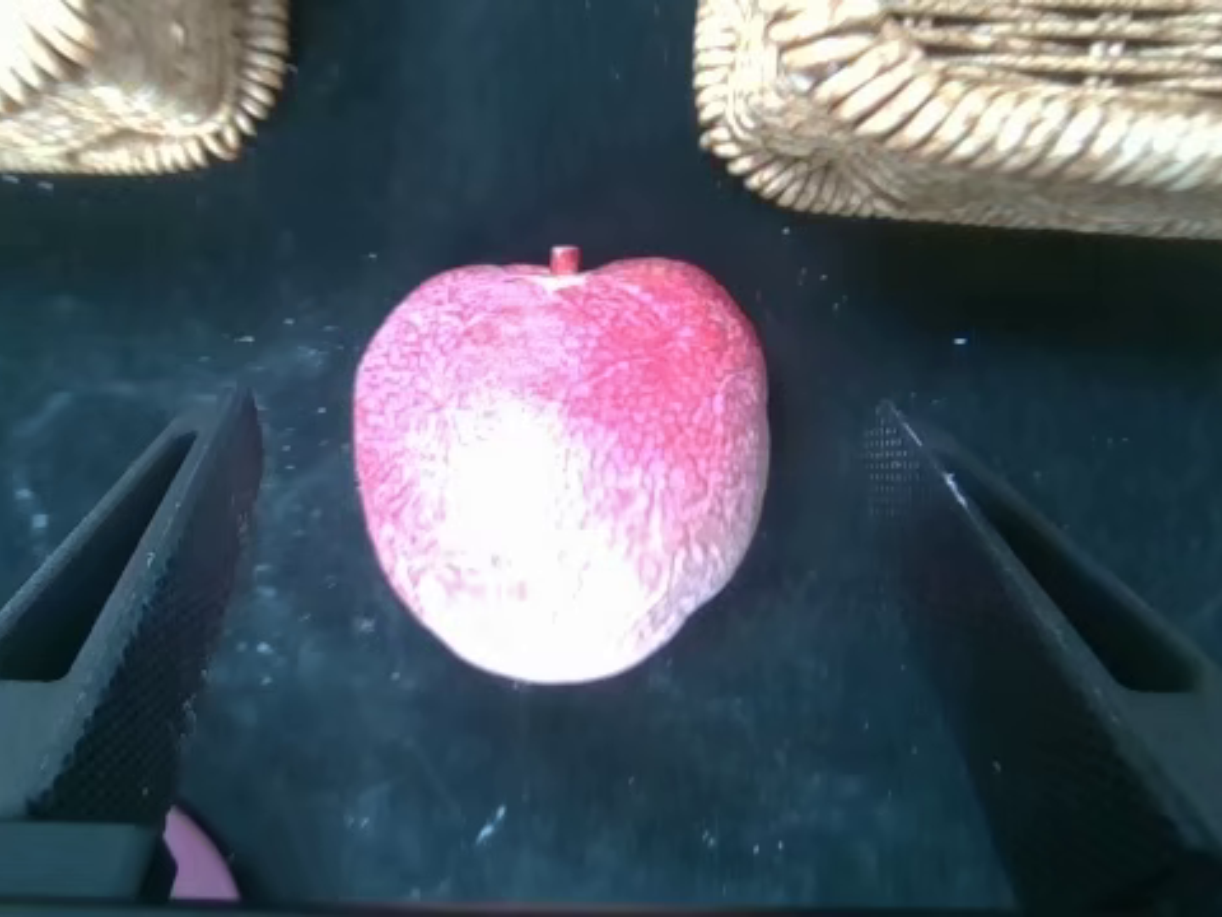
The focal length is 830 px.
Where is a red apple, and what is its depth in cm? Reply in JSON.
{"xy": [561, 385], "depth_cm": 10.7}
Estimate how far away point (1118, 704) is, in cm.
7.5
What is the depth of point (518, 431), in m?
0.11
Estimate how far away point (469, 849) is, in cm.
19.4
